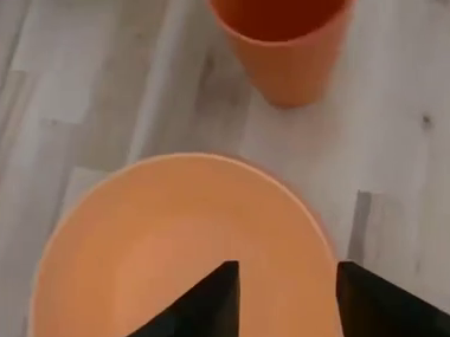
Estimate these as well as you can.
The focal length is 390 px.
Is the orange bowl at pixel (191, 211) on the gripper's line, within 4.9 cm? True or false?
False
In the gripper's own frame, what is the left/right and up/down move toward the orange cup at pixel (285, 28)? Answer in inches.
Right 0.6 in, then up 3.2 in
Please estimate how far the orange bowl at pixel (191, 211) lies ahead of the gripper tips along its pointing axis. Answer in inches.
Around 6.2 in
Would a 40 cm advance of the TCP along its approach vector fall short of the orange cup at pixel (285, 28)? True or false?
False
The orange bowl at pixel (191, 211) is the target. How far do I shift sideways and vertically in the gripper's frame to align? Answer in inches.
Left 2.1 in, then down 1.6 in
